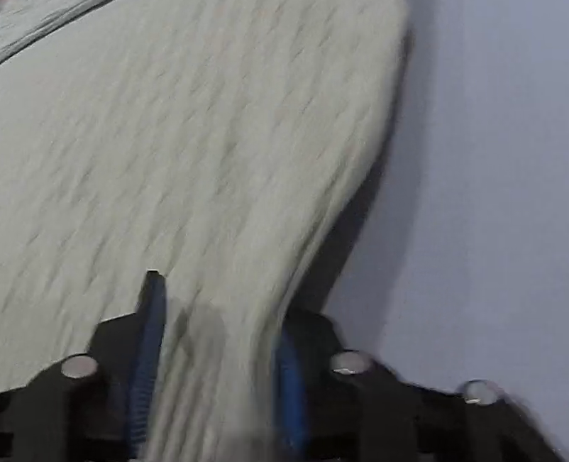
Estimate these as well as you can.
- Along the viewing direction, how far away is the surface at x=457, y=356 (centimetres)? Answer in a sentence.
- In this image, the depth of the surface at x=457, y=356 is roughly 10.8 centimetres.
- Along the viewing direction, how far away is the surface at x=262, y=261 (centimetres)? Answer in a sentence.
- In this image, the depth of the surface at x=262, y=261 is roughly 12.6 centimetres.
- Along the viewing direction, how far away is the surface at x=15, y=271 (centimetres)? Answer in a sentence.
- In this image, the depth of the surface at x=15, y=271 is roughly 18.2 centimetres.
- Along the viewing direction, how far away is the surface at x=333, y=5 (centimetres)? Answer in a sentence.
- In this image, the depth of the surface at x=333, y=5 is roughly 17.5 centimetres.
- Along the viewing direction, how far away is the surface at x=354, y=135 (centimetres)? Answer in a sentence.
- In this image, the depth of the surface at x=354, y=135 is roughly 13.4 centimetres.
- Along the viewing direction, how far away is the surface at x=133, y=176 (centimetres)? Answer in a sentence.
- In this image, the depth of the surface at x=133, y=176 is roughly 17.7 centimetres.
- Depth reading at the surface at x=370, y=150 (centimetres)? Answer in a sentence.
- Looking through the camera, the surface at x=370, y=150 is about 13.0 centimetres away.
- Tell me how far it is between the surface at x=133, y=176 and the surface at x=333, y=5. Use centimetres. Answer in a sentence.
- In the real scene, the surface at x=133, y=176 and the surface at x=333, y=5 are separated by 11.6 centimetres, point to point.
